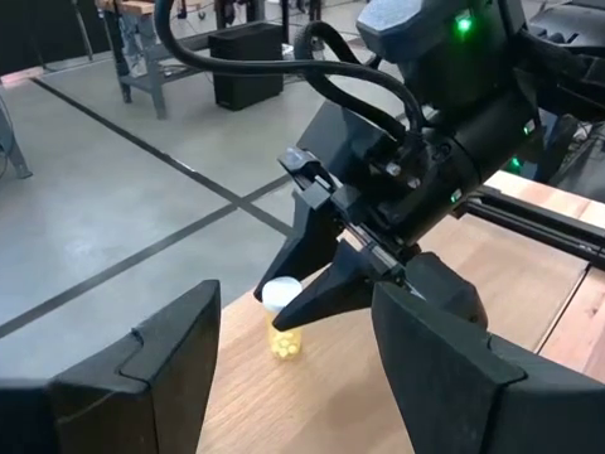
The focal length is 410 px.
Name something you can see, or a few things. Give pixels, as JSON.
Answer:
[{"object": "yellow bottle", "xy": [285, 331]}]

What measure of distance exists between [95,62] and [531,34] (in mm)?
5407

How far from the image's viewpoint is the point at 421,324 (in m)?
0.081

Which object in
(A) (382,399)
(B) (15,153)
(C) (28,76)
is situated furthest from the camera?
(C) (28,76)

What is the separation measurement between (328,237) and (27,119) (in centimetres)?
392.1

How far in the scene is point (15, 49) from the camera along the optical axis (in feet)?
12.633

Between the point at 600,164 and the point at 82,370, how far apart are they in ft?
8.908

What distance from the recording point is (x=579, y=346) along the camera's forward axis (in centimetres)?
49.5

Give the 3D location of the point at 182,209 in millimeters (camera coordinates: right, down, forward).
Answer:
(-664, -94, 2199)

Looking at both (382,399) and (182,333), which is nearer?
(182,333)

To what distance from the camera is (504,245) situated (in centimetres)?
40.8

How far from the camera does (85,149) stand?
2.803 metres

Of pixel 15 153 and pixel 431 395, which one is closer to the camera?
pixel 431 395

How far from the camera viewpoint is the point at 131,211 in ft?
7.209

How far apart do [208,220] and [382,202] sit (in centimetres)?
195.1

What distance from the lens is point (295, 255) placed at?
27.0 centimetres

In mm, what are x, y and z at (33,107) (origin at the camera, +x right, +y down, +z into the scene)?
(-2439, -1082, 3483)

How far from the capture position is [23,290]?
170.2 centimetres
